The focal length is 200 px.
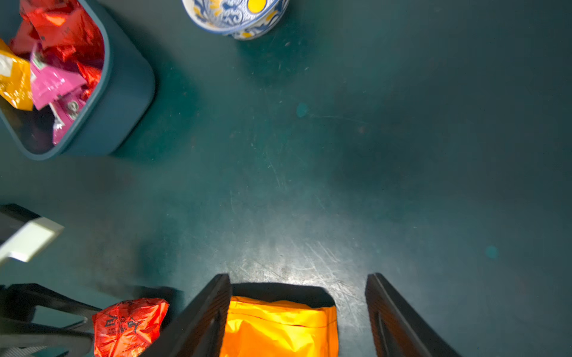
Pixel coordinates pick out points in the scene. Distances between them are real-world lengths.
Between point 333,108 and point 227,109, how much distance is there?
12.7cm

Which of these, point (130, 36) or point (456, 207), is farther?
point (130, 36)

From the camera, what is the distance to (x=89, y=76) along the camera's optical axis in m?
0.236

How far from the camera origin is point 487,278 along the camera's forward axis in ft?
0.572

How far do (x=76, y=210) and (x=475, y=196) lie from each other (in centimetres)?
49.7

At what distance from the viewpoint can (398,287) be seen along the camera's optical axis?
0.191 m

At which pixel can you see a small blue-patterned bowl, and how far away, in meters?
(238, 15), 0.228 meters

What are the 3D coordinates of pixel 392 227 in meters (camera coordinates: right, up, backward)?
(0.103, -0.046, -0.194)

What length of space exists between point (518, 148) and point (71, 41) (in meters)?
0.461

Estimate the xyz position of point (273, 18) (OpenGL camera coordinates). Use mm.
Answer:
(-14, 156, -211)

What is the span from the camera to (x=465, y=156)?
184mm

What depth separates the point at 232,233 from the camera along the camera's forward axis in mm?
234

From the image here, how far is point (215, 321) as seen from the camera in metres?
0.082

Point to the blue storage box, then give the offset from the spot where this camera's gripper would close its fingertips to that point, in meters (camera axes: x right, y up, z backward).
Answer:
(123,92), offset (-0.192, 0.141, -0.135)

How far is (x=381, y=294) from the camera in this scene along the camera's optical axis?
8.0 cm

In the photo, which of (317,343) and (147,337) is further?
(147,337)

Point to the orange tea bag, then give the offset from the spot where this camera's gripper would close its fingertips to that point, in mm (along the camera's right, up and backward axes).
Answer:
(278, 327), offset (-13, -82, -95)

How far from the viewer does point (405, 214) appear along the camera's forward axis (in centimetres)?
19.3

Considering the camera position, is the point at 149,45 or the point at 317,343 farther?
the point at 149,45

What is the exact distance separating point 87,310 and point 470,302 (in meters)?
0.376
